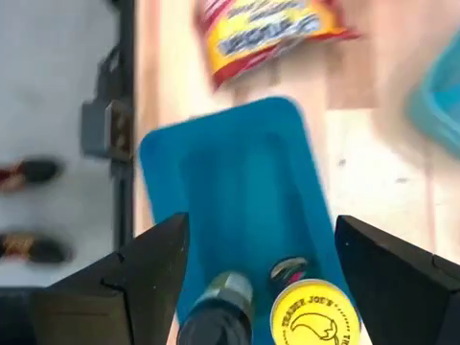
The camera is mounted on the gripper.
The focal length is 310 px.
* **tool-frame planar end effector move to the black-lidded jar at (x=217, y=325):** left: 21 mm; down: 92 mm
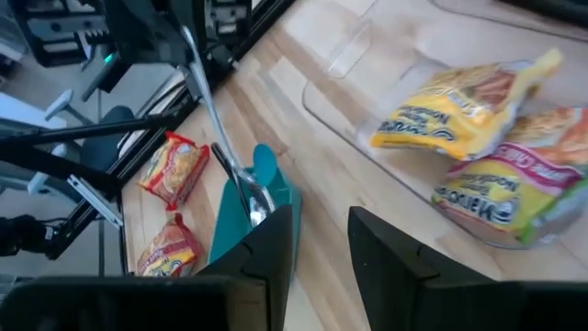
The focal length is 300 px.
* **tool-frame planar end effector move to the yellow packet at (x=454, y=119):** right: 125 mm; up: 4 mm
